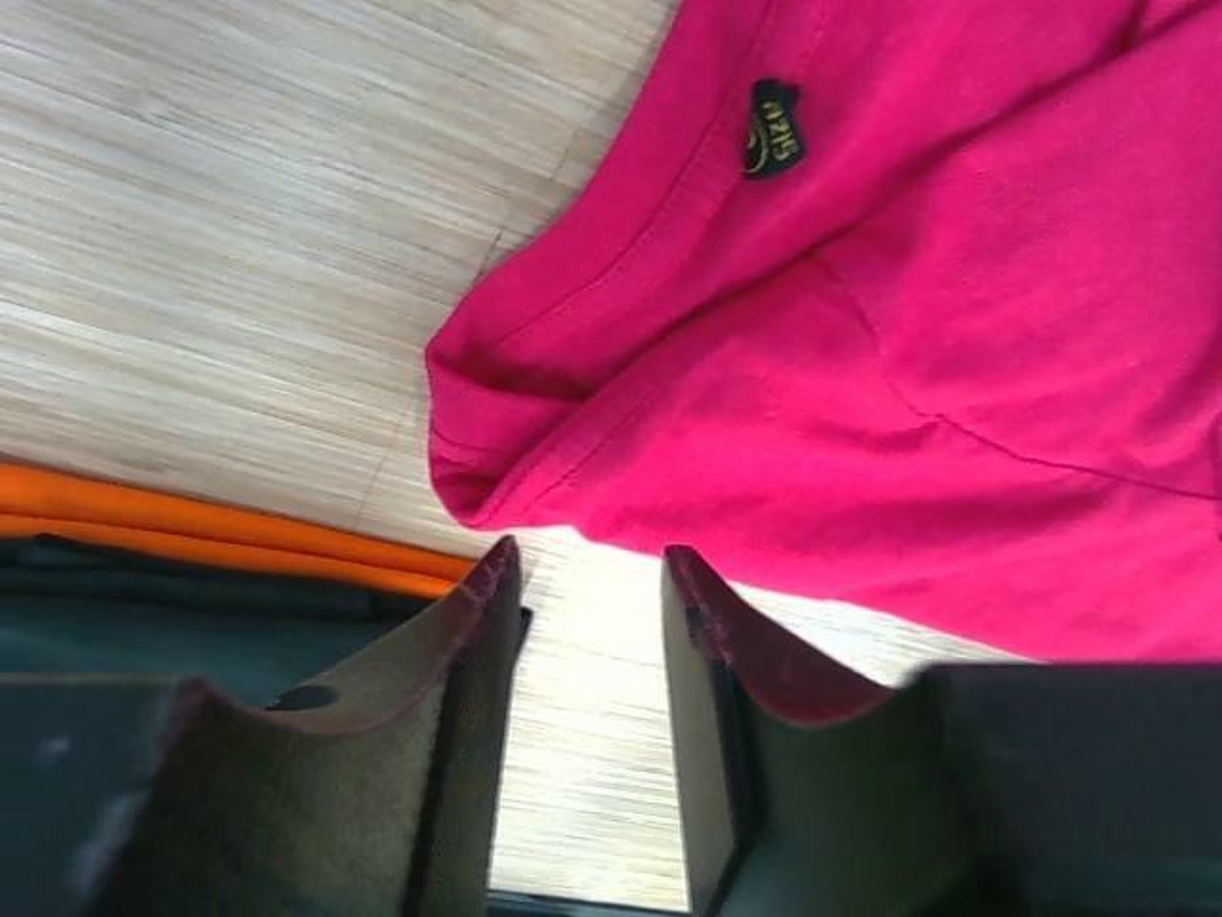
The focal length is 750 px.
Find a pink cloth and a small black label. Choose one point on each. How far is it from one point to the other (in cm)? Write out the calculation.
Pink cloth: at (905, 373), depth: about 15.0 cm
Small black label: at (774, 144), depth: about 12.3 cm
Difference in the image plane: about 4.7 cm
Depth difference = 15.0 - 12.3 = 2.7 cm
Distance = sqrt(difference in the image plane^2 + depth difference^2) = sqrt(4.7^2 + 2.7^2) = 5.4 cm
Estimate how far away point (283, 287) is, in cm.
15.3
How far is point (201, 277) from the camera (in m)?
0.15
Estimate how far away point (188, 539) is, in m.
0.19
